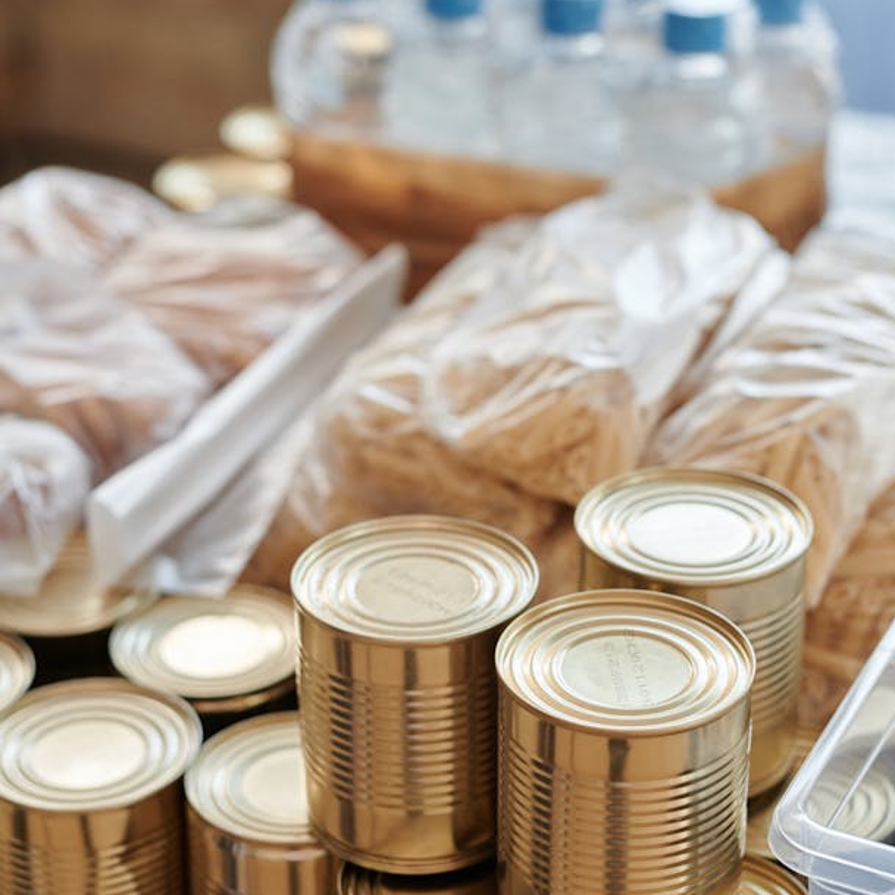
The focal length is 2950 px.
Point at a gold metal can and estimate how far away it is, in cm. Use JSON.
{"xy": [623, 775], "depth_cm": 88.8}
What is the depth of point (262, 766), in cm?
102.5
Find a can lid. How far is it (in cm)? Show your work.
Location: (626, 660)
Edge pixels: (498, 654), (753, 667)
Size in pixels = sqrt((753 - 498)^2 + (667 - 654)^2) = 255 px
Physical size ≈ 8.0 cm
Distance = focal length * physical size / size in pixels = 2950 * 8.0 / 255 = 92.5 cm
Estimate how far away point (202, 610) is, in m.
1.11
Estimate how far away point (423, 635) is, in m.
0.93
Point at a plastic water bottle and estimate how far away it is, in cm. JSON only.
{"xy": [334, 38], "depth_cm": 132.9}
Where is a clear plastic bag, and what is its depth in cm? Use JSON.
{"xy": [831, 385], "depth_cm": 108.5}
